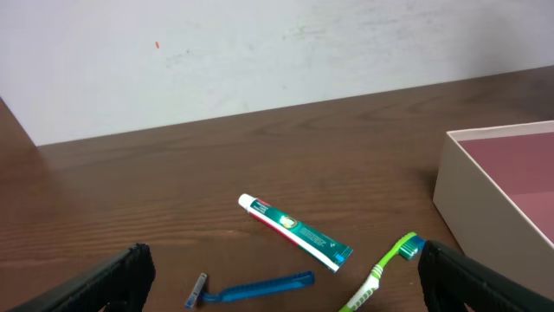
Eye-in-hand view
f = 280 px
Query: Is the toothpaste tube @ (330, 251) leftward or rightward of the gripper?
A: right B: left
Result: A
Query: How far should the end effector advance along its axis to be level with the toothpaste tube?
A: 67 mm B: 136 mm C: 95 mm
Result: B
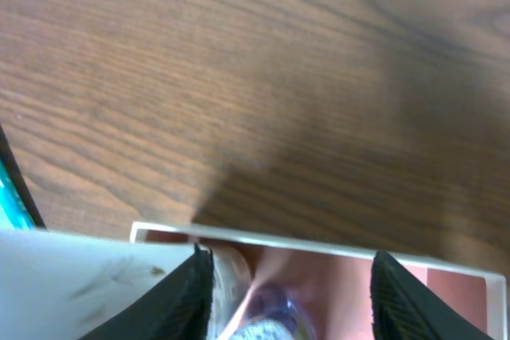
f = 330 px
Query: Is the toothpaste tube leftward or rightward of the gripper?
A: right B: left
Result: B
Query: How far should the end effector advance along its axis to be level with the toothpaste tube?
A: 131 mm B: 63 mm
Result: A
